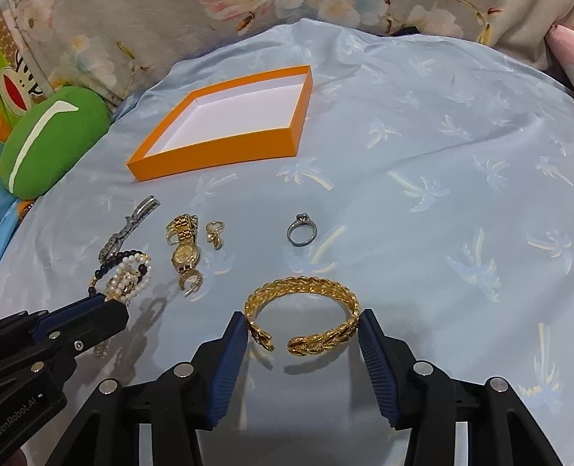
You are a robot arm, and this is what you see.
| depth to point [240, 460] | 10 cm. |
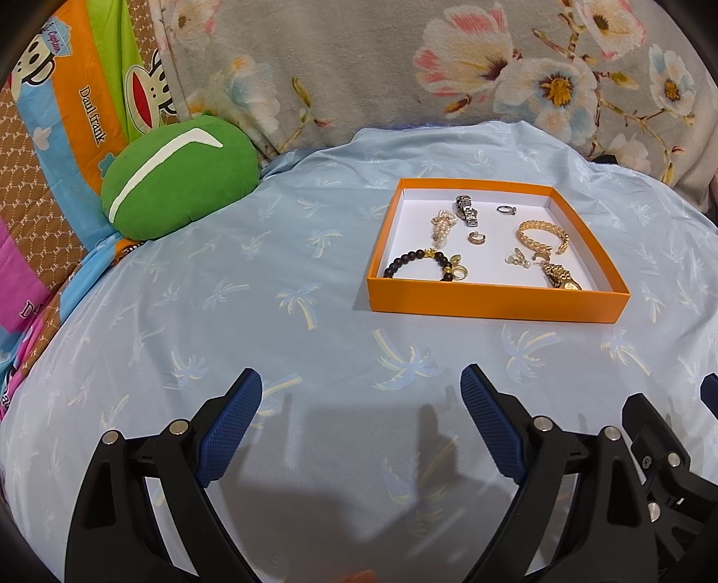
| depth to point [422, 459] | 12 cm. |
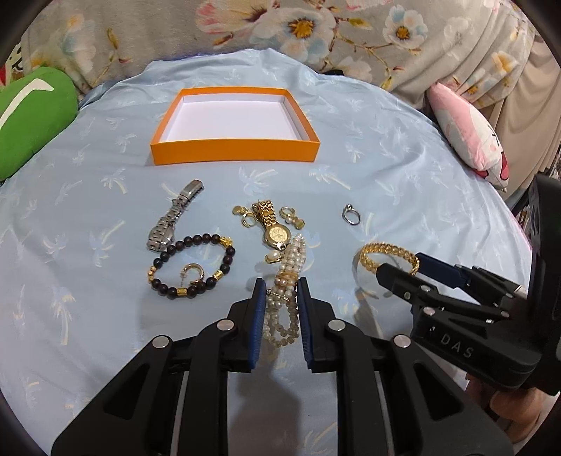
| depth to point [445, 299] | 9 cm. |
